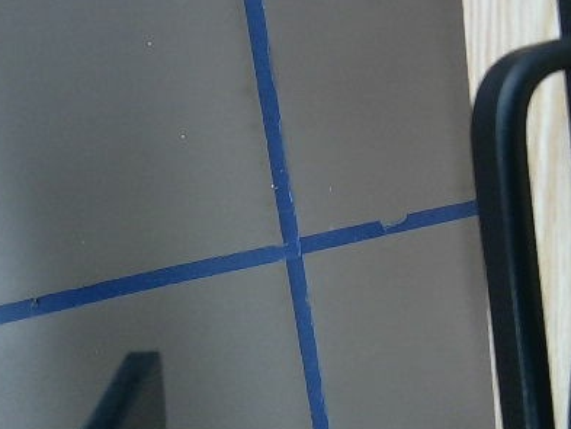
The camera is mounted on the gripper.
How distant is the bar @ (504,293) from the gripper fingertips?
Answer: The gap is 3.8 cm.
